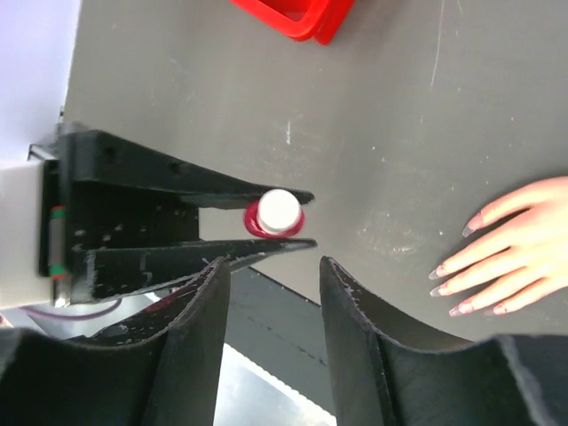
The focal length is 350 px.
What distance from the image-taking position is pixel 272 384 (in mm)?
448

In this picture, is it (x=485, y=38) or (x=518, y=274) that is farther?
(x=485, y=38)

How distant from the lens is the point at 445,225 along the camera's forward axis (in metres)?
0.345

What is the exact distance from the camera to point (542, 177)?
30.6 centimetres

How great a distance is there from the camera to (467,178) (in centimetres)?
33.3

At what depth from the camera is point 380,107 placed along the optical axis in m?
0.365

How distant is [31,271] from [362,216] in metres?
0.310

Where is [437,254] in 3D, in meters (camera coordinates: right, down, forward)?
(0.155, 0.039, 0.351)

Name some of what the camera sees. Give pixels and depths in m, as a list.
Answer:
- pale pink nails (437,272): 0.342 m

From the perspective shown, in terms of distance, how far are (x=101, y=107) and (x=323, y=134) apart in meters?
0.392

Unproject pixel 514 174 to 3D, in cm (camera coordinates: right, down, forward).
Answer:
(21.1, -3.8, 31.6)

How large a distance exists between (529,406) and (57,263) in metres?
0.156

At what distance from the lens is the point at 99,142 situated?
0.141m

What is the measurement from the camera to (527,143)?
0.310m

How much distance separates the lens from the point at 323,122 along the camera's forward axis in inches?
15.54

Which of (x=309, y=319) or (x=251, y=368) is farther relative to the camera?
(x=251, y=368)

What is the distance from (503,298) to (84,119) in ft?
2.132

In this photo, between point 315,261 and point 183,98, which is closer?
point 315,261
